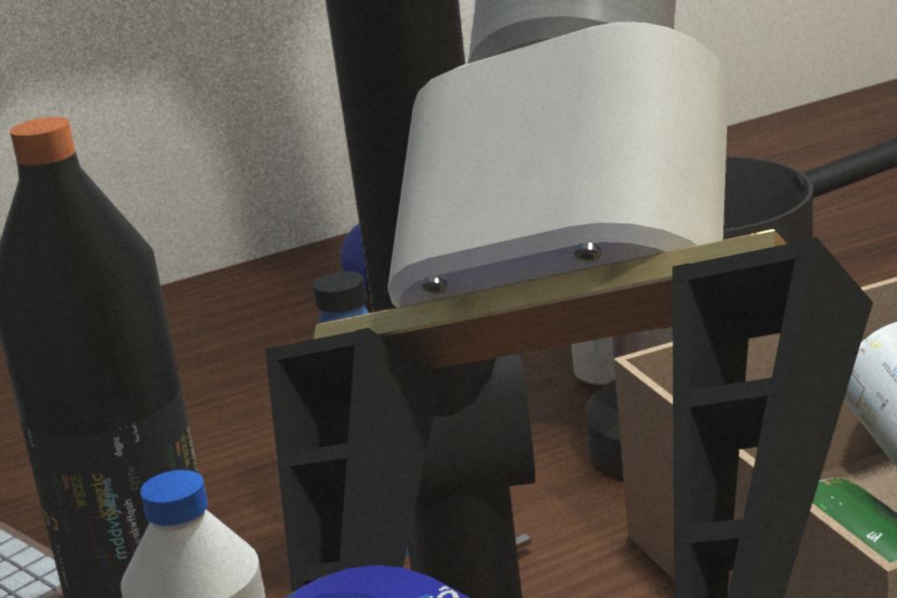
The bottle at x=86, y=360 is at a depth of 32.5 inches.
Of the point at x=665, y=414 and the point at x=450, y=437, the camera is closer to the point at x=450, y=437.
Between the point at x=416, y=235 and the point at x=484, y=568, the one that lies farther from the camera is the point at x=484, y=568.
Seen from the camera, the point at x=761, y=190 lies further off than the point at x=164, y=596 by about 21.3 inches.
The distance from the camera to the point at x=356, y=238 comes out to 52.7 inches.
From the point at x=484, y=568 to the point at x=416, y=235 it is 17.3 inches.
